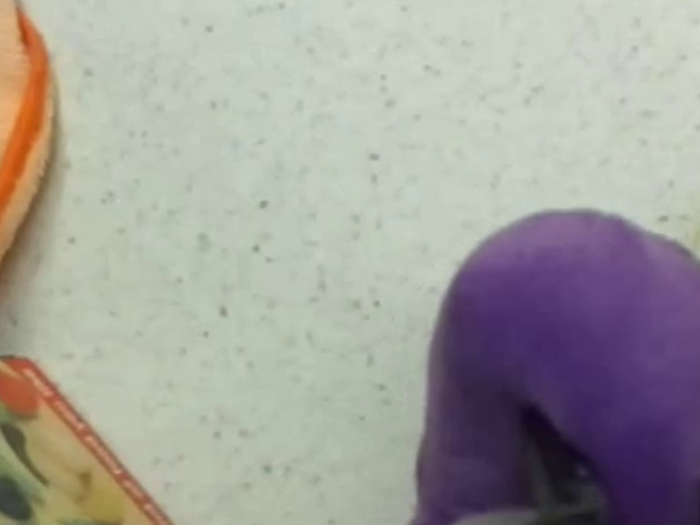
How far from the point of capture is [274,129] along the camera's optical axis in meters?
0.301

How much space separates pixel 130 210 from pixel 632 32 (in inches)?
5.11

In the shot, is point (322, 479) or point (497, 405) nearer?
point (497, 405)

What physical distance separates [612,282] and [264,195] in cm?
16.0

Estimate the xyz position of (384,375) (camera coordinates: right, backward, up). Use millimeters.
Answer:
(8, -290, -27)

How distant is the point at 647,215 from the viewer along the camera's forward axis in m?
0.274

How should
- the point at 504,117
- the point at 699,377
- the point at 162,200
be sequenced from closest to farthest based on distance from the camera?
1. the point at 699,377
2. the point at 504,117
3. the point at 162,200

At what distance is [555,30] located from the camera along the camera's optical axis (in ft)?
0.925

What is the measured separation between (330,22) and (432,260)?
63 millimetres

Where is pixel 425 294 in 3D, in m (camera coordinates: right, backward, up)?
(0.018, -0.288, -0.008)

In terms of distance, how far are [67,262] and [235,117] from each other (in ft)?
0.191

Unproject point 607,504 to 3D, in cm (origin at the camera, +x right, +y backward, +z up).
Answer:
(3.1, -14.5, -2.9)

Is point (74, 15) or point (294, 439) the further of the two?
point (74, 15)

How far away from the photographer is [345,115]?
296 millimetres

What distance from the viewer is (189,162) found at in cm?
30.8

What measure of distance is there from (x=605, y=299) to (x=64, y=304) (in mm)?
196

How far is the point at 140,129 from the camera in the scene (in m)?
0.312

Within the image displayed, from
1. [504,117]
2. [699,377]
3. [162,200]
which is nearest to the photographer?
[699,377]

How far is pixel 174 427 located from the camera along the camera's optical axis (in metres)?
0.306

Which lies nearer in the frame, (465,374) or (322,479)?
(465,374)

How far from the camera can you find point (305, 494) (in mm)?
295

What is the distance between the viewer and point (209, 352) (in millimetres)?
304
